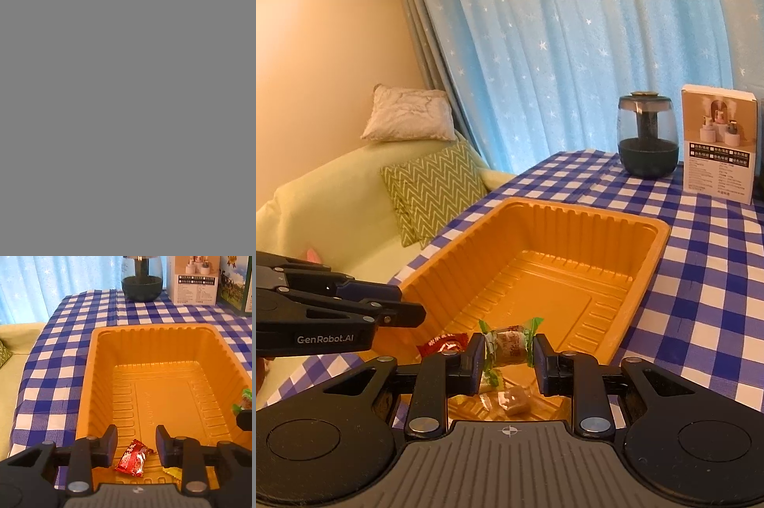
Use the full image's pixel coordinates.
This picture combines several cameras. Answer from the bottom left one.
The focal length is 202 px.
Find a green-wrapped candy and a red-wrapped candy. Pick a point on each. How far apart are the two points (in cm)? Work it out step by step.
Green-wrapped candy: pixel (247, 401), depth ≈ 16.2 cm
Red-wrapped candy: pixel (133, 458), depth ≈ 21.9 cm
Offset across the image ≈ 12.5 cm
Depth offset = 21.9 - 16.2 = 5.7 cm
Distance = sqrt(offset across the image^2 + depth offset^2) = sqrt(12.5^2 + 5.7^2) = 13.7 cm
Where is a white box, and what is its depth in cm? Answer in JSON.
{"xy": [192, 274], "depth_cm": 49.1}
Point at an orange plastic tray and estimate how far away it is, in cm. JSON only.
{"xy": [154, 327], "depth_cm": 32.8}
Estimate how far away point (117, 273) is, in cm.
79.2
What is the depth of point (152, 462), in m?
0.228
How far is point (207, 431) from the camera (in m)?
0.256
